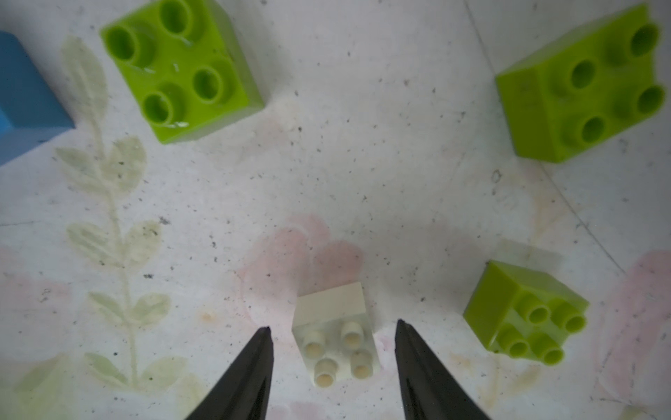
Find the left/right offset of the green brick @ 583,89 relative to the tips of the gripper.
7.4 centimeters to the right, more or less.
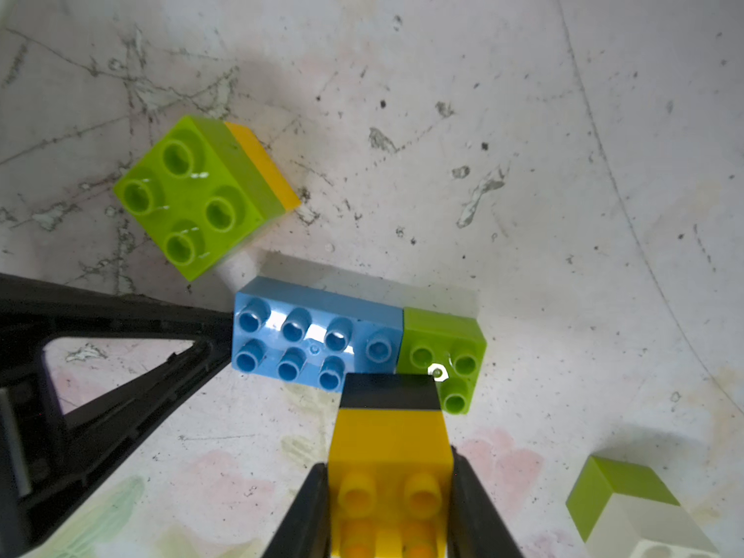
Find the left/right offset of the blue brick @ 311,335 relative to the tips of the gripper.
2.8 centimeters to the left, more or less.
